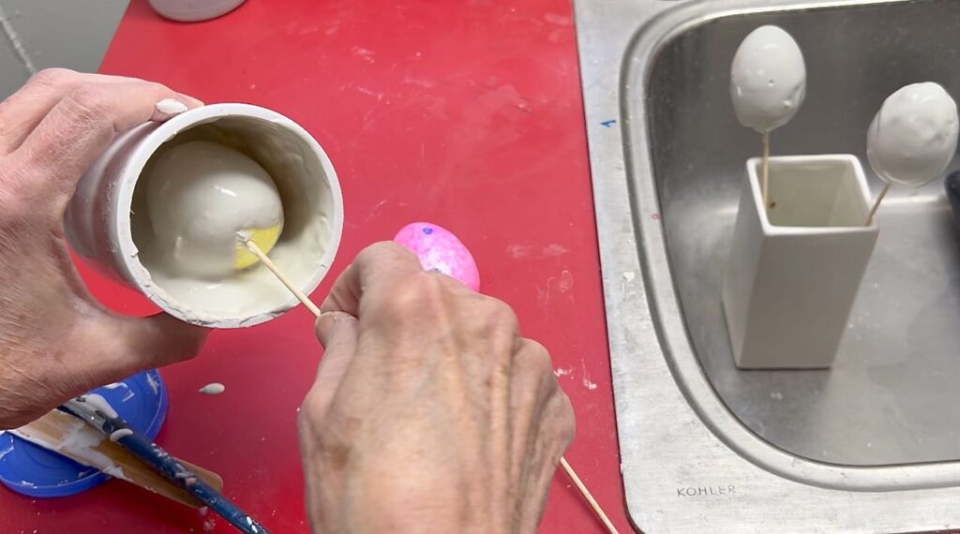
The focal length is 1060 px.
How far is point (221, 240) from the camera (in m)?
0.421
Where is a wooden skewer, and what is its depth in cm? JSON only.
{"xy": [316, 312], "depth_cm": 41.5}
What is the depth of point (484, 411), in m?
0.343
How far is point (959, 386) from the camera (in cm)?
57.6
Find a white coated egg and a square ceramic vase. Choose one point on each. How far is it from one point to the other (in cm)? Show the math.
White coated egg: pixel (208, 206), depth: about 41.8 cm
Square ceramic vase: pixel (796, 259), depth: about 49.8 cm
Gap in the image plane: about 25.5 cm
Depth gap = 49.8 - 41.8 = 8.0 cm
Distance = sqrt(gap in the image plane^2 + depth gap^2) = sqrt(25.5^2 + 8.0^2) = 26.7 cm
